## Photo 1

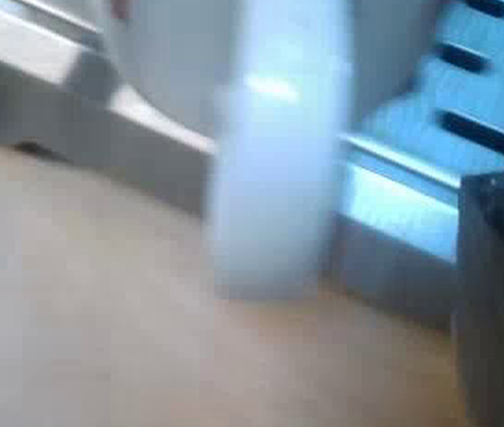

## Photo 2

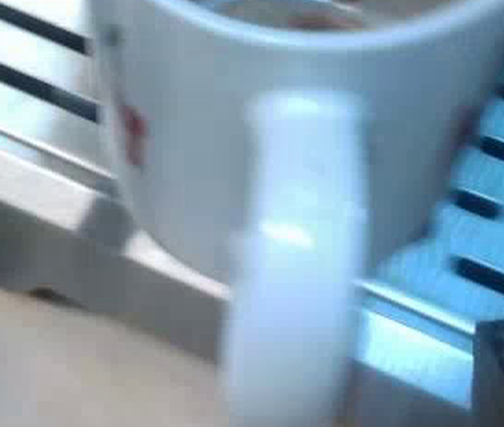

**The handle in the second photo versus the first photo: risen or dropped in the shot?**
dropped

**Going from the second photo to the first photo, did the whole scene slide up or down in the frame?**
up

